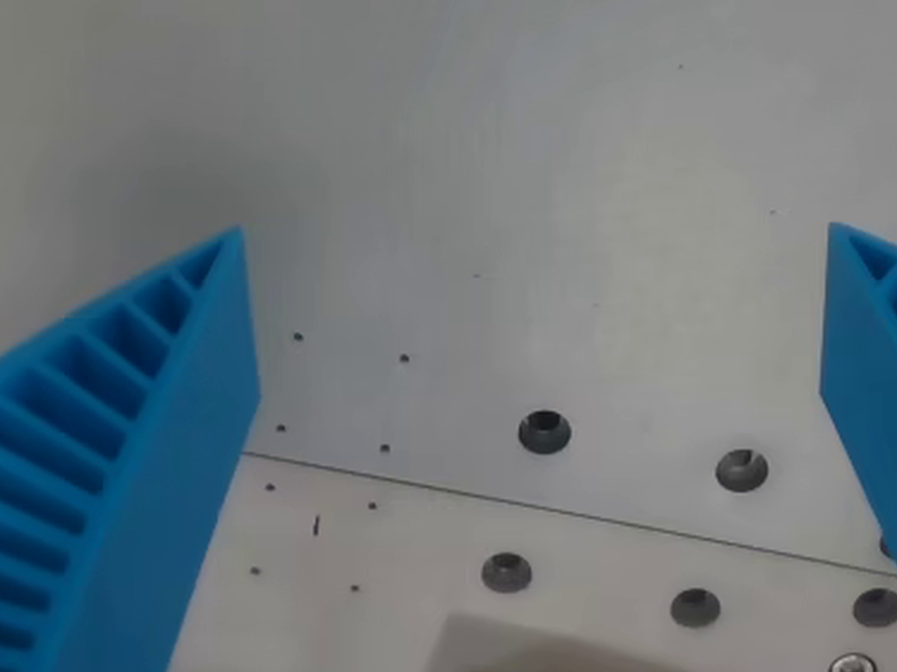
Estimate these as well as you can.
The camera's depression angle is 61°.
